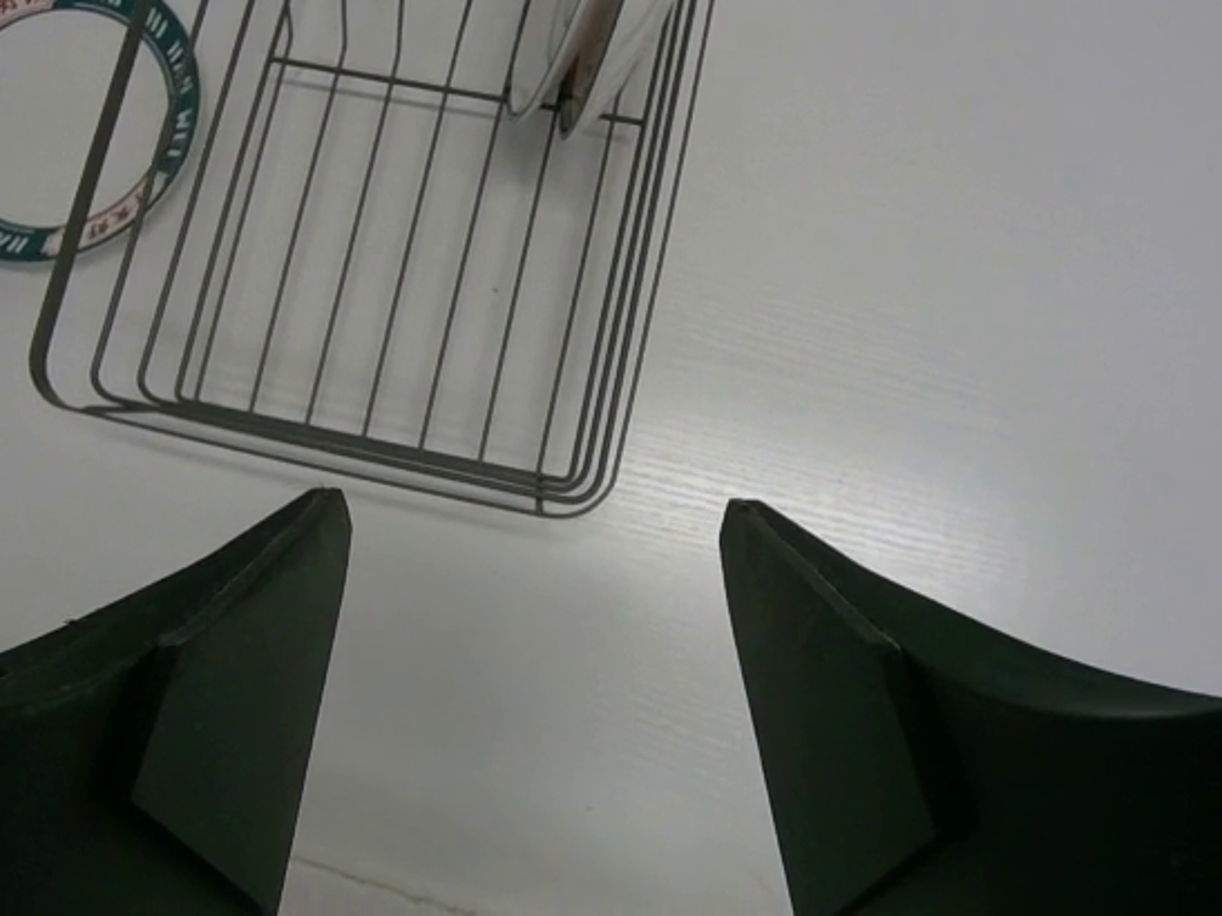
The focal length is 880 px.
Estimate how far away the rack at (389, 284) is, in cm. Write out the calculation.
True size: about 32.5 cm
Edges: (117, 68), (678, 188)
Size in the image = sqrt((678 - 117)^2 + (188 - 68)^2) = 574 px
Depth = focal length * true size / size in the image = 880 * 32.5 / 574 = 49.8 cm
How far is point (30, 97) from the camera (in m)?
0.504
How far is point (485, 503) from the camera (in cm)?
44.9
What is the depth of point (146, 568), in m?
0.456
